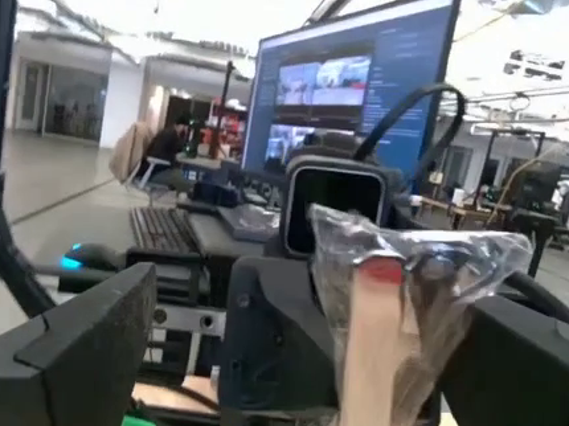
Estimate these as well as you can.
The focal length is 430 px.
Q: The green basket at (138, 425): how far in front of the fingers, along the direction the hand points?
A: approx. 9.8 inches
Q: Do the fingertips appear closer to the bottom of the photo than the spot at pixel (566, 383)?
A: no
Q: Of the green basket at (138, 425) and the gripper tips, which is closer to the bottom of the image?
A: the green basket at (138, 425)
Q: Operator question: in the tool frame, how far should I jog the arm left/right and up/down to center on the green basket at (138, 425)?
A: left: 4.8 inches, down: 12.5 inches
